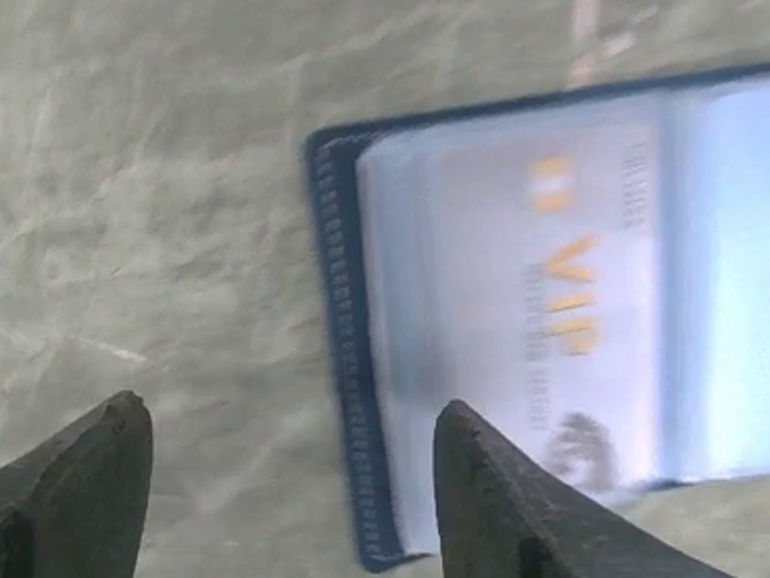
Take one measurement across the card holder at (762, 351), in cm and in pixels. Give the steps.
True span ≈ 9.8 cm
Edge pixels: (676, 76), (737, 474)
Span in pixels = √((737 − 676)² + (474 − 76)²) = 403 px
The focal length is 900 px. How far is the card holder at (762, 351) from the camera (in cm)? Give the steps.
Distance from the camera = focal length × true span / span in pixels = 900 × 9.8 / 403 = 21.9 cm
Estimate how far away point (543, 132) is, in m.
0.20
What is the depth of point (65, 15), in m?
0.17
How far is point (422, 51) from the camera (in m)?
0.19
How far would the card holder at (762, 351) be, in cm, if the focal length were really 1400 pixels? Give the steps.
Distance from the camera = focal length × true span / span in pixels = 1400 × 9.8 / 403 = 34.0 cm
